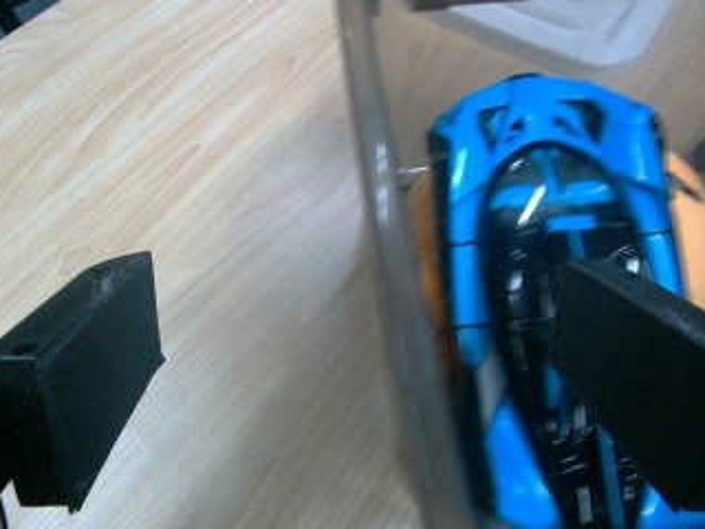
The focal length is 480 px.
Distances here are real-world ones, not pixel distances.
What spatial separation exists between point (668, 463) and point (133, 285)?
0.09 m

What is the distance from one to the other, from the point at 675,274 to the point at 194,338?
0.679ft

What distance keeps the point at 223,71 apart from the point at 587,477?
0.31 m

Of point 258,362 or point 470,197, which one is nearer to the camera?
point 470,197

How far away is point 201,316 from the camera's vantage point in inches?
9.84

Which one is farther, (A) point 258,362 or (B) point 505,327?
(A) point 258,362

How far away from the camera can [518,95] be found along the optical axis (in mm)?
186

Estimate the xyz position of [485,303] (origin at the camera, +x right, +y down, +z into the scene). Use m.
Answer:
(0.044, 0.013, 0.164)

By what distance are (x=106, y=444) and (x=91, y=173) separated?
0.26m

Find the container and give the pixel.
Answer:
[388,274]

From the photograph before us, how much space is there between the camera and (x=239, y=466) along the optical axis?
219mm

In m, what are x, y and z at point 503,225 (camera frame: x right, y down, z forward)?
(0.051, -0.013, 0.169)

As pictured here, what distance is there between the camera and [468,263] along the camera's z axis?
167 millimetres

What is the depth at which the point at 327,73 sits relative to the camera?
0.33 meters

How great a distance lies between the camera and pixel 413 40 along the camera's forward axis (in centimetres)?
34.9

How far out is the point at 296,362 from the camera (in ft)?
0.79

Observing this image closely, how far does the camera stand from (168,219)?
0.28 m

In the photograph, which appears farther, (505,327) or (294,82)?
(294,82)
